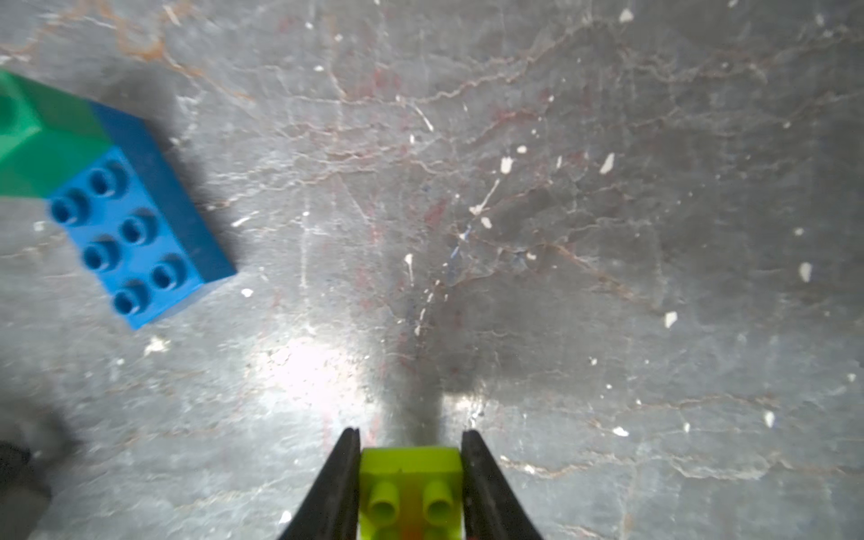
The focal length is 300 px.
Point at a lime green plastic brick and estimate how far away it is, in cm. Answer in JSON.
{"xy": [409, 479], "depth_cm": 8.0}
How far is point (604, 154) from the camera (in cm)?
10.6
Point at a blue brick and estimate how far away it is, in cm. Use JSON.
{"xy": [124, 209], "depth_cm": 9.7}
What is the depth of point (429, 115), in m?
0.11
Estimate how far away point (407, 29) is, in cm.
10.2
